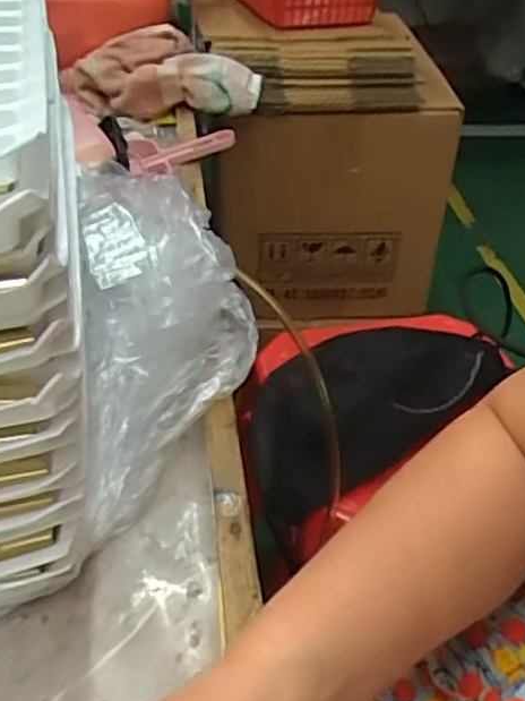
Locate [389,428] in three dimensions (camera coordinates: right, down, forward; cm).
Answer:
(11.7, 7.1, 65.7)

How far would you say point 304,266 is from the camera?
1003 millimetres

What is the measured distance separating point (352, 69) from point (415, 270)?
311 mm

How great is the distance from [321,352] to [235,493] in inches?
12.65

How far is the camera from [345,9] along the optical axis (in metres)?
0.868

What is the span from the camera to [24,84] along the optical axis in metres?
0.306

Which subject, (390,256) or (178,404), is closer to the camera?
(178,404)

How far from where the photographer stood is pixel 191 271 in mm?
443

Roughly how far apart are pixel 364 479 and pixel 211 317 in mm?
259

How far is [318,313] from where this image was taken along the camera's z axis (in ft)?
3.443

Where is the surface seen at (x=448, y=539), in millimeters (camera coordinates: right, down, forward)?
(84, 85, 326)

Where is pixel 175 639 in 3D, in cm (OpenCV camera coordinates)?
(-4.2, 14.1, 35.9)

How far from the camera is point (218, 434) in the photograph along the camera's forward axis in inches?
17.11

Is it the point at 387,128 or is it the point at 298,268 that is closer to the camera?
the point at 387,128

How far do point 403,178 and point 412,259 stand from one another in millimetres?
133

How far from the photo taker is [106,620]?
36.8 centimetres

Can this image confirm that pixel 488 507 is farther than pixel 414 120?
No

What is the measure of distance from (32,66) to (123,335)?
0.523ft

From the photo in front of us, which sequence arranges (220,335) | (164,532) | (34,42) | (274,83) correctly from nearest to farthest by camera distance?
(34,42), (164,532), (220,335), (274,83)

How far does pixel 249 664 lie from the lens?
10.56 inches

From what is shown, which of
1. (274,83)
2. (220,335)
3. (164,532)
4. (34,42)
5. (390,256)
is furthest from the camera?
(390,256)

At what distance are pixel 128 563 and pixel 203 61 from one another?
1.942 feet

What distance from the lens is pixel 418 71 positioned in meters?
0.854
